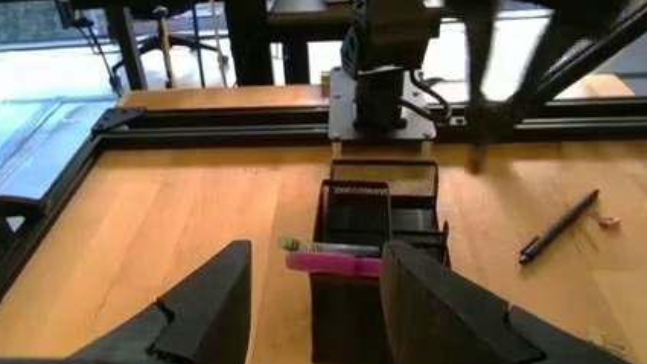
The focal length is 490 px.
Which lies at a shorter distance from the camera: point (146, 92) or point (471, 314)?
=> point (471, 314)
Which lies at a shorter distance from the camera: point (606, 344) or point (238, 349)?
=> point (238, 349)
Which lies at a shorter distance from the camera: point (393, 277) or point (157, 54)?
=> point (393, 277)
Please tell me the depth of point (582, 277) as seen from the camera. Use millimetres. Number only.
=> 440
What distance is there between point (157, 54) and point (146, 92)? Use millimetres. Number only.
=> 2128
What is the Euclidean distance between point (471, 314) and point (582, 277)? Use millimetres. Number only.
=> 422
